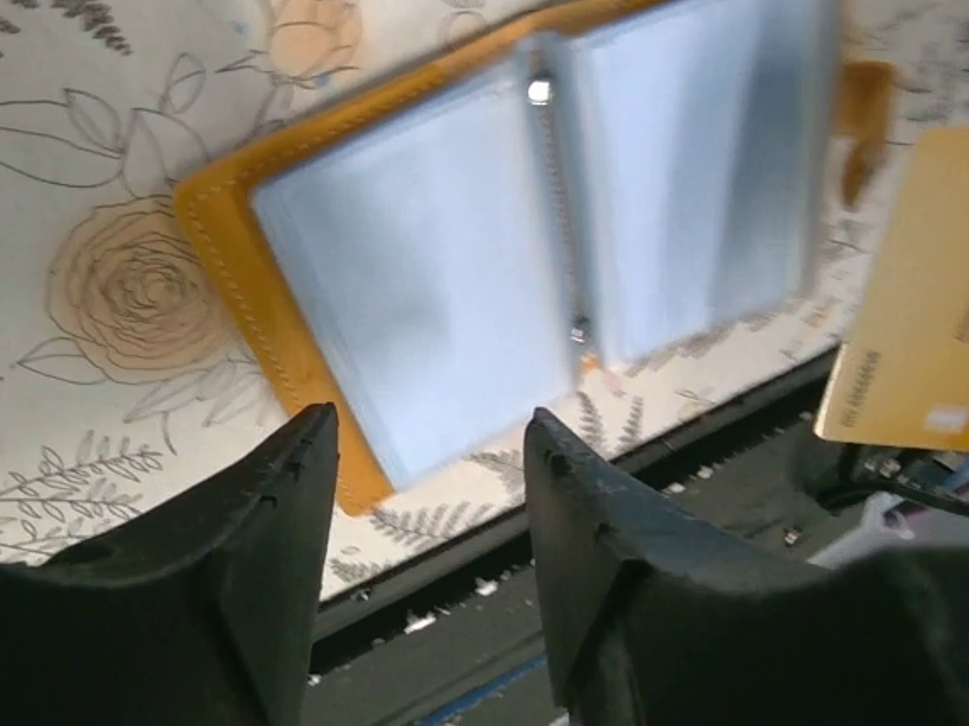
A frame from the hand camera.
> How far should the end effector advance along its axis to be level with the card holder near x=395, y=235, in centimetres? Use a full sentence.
The axial distance from the jaws to the card holder near x=395, y=235 is 3.0 centimetres.
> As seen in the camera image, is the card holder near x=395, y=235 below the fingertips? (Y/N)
N.
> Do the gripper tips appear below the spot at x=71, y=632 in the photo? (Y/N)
N.
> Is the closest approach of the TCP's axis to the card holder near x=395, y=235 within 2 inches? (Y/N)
Y.
